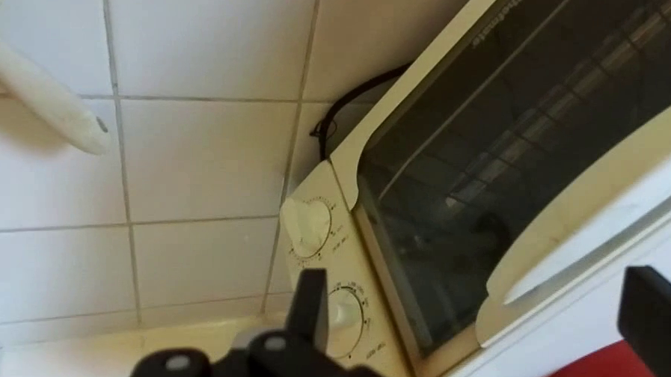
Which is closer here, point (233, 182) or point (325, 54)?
point (325, 54)

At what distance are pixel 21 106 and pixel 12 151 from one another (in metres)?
0.04

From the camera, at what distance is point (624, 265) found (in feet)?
0.75

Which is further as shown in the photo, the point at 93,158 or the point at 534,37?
the point at 93,158

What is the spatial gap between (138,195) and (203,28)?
14.4 centimetres

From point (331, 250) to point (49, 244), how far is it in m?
0.22

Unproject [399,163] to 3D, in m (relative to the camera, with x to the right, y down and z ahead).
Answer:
(0.042, -0.016, 0.358)

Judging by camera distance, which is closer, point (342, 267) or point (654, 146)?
point (654, 146)

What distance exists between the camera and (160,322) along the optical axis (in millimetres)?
537

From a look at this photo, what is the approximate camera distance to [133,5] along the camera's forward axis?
1.011 feet

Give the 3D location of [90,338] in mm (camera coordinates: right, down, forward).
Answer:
(-229, 141, 525)

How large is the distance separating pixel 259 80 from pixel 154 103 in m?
0.07

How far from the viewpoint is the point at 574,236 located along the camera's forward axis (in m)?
0.22

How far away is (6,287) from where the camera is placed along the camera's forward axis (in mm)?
445

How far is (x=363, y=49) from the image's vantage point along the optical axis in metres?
0.36

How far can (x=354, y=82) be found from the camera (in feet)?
1.25

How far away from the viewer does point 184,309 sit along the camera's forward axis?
53.2cm

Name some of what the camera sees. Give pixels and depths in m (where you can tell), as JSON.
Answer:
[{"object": "handle", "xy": [661, 169], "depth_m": 0.200}, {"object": "door", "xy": [490, 138]}]
